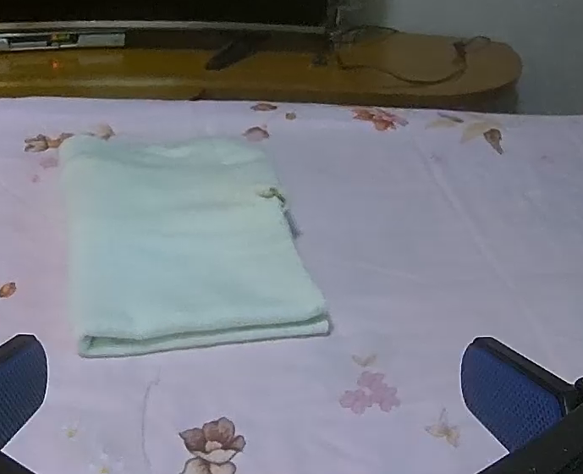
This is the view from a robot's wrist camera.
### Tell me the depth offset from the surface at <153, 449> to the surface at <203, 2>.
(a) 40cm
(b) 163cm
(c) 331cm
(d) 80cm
d

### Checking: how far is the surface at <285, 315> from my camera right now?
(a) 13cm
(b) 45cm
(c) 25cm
b

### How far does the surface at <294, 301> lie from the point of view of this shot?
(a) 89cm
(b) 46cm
b

